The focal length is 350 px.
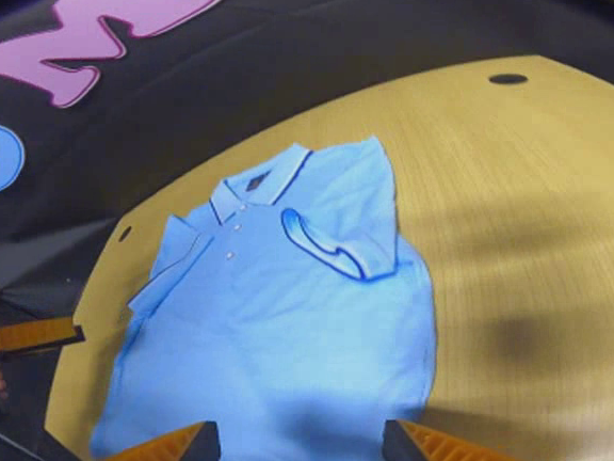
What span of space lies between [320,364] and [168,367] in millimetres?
210

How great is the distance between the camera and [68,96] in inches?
18.09

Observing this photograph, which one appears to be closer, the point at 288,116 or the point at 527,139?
the point at 527,139

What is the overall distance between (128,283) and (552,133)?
67.9 cm

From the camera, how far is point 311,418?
0.668ft

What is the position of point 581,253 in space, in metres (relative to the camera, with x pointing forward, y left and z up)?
(0.174, -0.184, -0.005)

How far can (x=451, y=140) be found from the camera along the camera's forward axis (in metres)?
0.318

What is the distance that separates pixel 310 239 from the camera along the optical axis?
0.305 metres

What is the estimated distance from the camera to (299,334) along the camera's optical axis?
260 mm

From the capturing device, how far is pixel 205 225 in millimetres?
480

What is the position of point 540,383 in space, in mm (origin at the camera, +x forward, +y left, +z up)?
(142, -137, -90)

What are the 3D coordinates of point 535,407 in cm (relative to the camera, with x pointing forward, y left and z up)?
(13.4, -13.2, -10.3)

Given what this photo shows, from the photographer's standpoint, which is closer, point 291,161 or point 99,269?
point 291,161

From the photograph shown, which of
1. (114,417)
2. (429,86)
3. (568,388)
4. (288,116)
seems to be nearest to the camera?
(568,388)

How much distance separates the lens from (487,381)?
162 millimetres

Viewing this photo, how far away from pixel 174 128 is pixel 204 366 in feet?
1.708

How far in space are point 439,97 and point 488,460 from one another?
43.4 centimetres

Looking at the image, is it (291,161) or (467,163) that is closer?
(467,163)

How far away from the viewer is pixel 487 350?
0.572 feet

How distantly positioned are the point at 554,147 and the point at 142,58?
56.8 cm

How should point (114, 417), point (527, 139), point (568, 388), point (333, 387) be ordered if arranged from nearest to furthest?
1. point (568, 388)
2. point (333, 387)
3. point (527, 139)
4. point (114, 417)

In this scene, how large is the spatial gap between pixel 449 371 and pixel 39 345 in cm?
41.9

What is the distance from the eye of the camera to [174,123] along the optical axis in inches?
23.63
